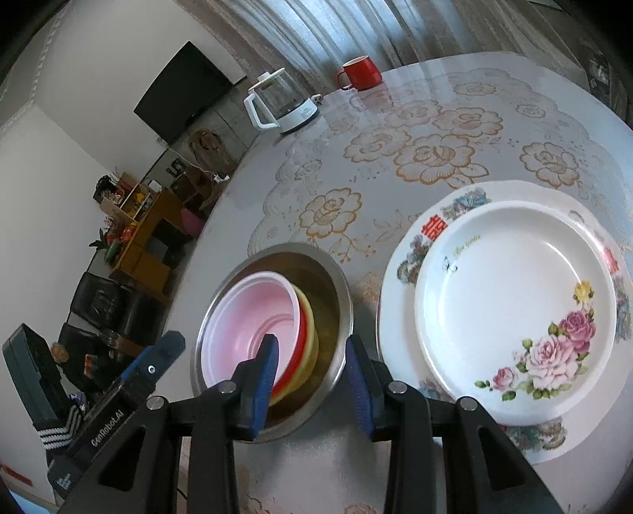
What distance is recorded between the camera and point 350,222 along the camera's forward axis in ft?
0.890

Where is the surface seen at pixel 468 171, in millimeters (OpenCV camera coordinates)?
(177, -116, 212)

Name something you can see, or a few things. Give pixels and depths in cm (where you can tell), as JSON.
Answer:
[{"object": "yellow bowl", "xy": [311, 340]}, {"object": "steel bowl", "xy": [340, 292], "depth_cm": 16.0}, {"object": "larger patterned plate", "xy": [400, 300], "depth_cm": 15.2}]

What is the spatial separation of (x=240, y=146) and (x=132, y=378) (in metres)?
2.355

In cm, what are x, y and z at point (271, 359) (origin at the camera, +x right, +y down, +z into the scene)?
(-1.7, 3.7, 10.1)

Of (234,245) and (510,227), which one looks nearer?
(510,227)

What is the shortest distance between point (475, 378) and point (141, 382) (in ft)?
0.671

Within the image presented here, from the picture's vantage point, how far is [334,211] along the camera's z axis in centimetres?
29.7

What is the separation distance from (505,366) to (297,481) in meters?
0.181

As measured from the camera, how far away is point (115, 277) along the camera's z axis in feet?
6.770

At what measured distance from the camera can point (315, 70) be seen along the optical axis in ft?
4.172

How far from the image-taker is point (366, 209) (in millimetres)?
268

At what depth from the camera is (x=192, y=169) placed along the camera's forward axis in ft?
7.111

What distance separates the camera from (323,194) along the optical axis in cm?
33.0

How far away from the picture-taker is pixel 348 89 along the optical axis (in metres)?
0.535

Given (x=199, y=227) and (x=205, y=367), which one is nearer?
(x=205, y=367)

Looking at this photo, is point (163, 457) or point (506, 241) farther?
point (506, 241)

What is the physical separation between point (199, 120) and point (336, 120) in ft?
6.589
